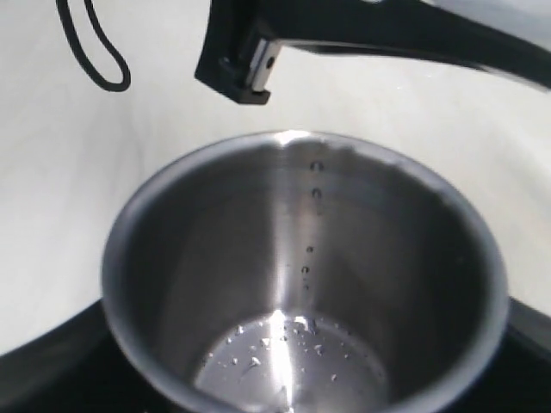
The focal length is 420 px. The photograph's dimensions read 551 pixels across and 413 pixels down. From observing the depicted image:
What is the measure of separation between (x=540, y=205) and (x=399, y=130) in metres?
0.094

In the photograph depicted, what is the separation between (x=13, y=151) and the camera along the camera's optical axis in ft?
0.834

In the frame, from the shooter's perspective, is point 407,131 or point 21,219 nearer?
point 21,219

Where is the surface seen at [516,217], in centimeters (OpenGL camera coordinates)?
(12.8, -1.5, -22.7)

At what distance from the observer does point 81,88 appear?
31.3 centimetres

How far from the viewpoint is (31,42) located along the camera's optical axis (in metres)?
0.370

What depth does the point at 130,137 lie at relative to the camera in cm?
27.0

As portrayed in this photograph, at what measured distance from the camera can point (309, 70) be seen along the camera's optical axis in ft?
1.145

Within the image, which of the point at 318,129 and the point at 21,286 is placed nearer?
the point at 21,286

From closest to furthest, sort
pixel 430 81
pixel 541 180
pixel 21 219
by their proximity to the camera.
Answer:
pixel 21 219
pixel 541 180
pixel 430 81

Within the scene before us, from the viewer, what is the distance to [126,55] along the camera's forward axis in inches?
14.08

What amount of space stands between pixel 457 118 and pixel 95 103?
254 millimetres

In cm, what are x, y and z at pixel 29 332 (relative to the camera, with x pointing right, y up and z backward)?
(-9.6, -5.6, -16.9)

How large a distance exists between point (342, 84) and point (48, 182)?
21.7cm

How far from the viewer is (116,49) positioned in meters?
0.364

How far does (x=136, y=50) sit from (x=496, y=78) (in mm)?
300

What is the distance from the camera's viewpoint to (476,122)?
0.296 m
